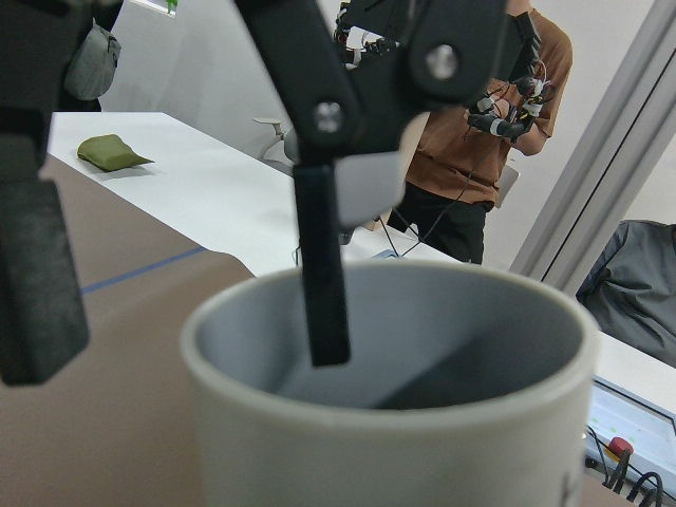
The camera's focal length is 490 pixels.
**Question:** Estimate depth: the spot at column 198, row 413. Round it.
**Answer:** Roughly 9 centimeters

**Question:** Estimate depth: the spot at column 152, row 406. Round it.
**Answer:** Roughly 42 centimeters

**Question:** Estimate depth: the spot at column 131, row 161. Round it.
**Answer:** Roughly 108 centimeters

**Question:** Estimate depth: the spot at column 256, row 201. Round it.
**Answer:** Roughly 115 centimeters

